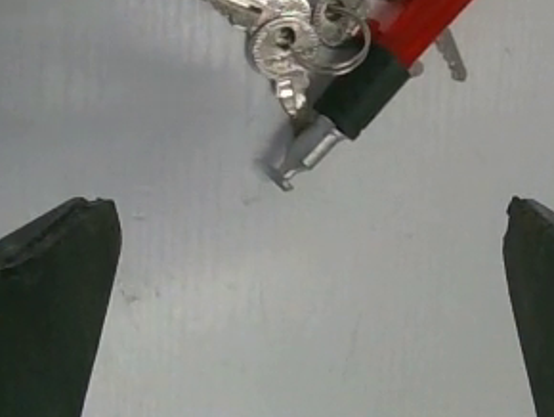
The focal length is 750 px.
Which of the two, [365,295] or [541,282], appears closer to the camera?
[541,282]

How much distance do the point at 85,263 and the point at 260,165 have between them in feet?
0.287

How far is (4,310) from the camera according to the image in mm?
103

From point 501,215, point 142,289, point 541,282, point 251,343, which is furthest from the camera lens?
point 501,215

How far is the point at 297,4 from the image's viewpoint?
0.202 metres

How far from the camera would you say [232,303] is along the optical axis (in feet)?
0.742

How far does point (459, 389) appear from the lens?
0.277m

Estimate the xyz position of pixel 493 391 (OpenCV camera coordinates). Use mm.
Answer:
(81, 68, 285)

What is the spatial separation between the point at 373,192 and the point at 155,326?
0.251 feet

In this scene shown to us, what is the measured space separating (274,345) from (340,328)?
0.077 ft

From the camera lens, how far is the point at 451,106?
23.6 cm

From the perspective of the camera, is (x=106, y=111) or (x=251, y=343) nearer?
(x=106, y=111)

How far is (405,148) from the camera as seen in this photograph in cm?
23.4

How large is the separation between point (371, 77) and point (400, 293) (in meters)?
0.081

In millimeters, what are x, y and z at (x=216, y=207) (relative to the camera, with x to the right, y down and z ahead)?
(-17, -1, 214)

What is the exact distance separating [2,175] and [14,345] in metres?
0.090

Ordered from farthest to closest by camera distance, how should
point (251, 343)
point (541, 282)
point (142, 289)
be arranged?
1. point (251, 343)
2. point (142, 289)
3. point (541, 282)

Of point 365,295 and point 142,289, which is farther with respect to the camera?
point 365,295

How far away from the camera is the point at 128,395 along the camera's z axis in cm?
22.2

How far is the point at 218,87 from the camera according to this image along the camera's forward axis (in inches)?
7.97

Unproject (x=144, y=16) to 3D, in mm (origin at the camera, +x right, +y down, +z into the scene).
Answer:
(-34, -49, 188)

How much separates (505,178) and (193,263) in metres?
0.112

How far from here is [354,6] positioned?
208mm
